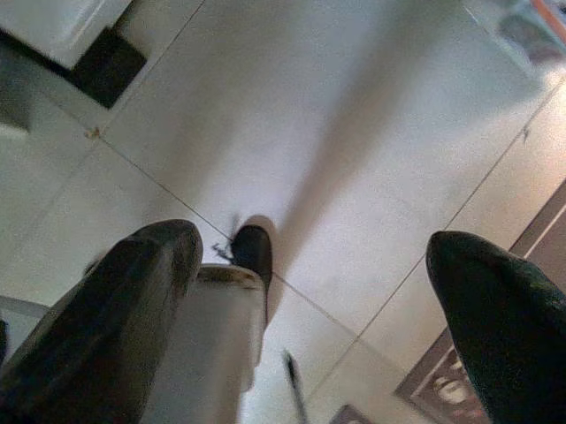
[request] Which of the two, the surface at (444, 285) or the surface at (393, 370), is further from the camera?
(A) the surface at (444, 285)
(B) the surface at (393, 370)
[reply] B
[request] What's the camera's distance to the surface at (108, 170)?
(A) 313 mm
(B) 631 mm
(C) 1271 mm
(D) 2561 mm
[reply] B
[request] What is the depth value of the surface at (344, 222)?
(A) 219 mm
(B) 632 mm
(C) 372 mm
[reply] B
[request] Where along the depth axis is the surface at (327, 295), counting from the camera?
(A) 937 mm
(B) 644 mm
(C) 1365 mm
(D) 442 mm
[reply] B
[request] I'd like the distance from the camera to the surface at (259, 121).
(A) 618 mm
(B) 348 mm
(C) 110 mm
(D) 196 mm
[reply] A
